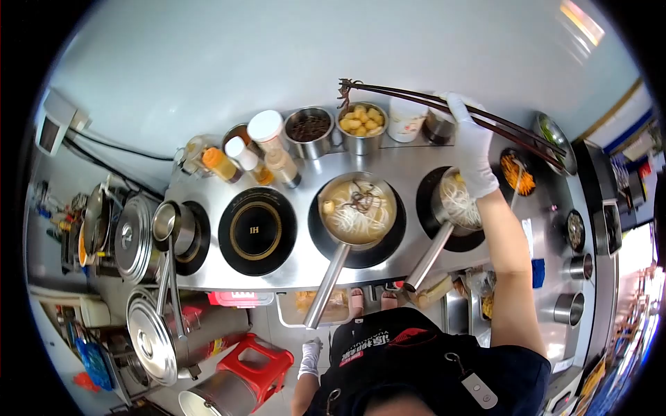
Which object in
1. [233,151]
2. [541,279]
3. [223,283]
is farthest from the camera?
[223,283]

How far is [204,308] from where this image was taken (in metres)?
0.91

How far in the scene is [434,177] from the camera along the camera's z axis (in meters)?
0.66

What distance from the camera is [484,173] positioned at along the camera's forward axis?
0.26 m

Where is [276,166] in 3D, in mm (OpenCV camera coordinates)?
(-180, -137, 520)

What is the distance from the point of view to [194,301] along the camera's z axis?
935mm

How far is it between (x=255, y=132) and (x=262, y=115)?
0.197ft

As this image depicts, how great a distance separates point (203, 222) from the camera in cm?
63.8

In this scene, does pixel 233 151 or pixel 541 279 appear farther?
pixel 541 279

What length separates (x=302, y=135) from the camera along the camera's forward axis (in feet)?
2.06

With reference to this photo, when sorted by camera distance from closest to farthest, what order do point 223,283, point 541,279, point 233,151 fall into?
point 233,151 < point 541,279 < point 223,283

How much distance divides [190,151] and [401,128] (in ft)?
2.42

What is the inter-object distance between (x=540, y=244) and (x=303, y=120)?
38.59 inches

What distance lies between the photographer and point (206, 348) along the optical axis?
0.72 meters

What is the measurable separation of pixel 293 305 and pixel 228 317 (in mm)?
435

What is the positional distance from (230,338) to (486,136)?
1.38 metres

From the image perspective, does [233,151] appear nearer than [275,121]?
Yes

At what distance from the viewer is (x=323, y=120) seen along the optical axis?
2.096 ft

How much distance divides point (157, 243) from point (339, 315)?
82.0 cm

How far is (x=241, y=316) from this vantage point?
3.722ft

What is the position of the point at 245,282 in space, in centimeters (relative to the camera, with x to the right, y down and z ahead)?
(-44.9, 28.0, 83.9)

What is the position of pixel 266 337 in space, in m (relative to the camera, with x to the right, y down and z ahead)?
(-0.553, 0.818, 1.239)
